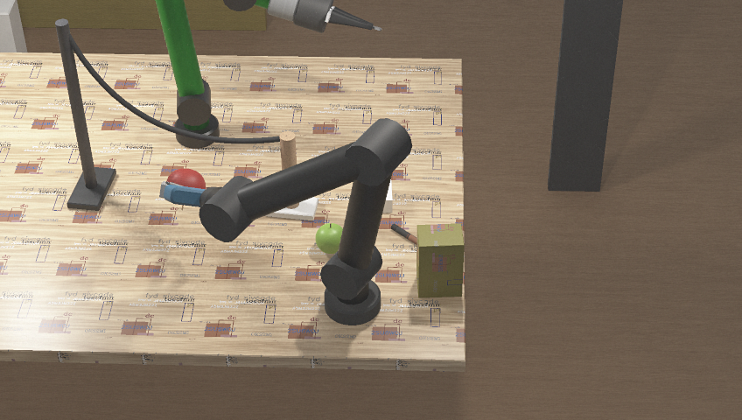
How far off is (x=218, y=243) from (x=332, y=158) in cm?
50.2

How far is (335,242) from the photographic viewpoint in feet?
8.710

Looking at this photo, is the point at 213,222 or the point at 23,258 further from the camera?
the point at 23,258

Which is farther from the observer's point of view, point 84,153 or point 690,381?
point 690,381

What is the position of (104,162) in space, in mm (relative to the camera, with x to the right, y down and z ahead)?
(-553, -99, 2913)

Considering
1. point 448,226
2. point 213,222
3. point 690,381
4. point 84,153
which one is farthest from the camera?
point 690,381

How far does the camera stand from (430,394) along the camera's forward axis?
11.833ft

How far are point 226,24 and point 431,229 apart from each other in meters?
2.519

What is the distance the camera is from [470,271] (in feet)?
12.977

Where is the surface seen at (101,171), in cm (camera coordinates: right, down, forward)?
(-55.1, -7.8, 286.5)

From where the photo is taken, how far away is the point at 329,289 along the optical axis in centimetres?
251.4

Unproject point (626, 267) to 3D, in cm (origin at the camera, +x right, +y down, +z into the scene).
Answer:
(72.0, 16.2, 396.1)

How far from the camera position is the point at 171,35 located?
2.780m

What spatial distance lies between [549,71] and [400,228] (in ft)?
6.912

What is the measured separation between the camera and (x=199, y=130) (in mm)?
2934

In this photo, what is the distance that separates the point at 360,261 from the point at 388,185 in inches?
7.09

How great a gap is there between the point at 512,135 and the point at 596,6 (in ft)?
2.400

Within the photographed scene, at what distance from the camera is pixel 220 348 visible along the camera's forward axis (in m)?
2.502

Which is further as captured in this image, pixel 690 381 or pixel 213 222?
pixel 690 381

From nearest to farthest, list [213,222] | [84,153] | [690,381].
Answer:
[213,222] → [84,153] → [690,381]

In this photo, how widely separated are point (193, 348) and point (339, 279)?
0.288m

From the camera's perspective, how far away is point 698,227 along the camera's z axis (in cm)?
408.8

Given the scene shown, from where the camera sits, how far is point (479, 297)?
12.711ft
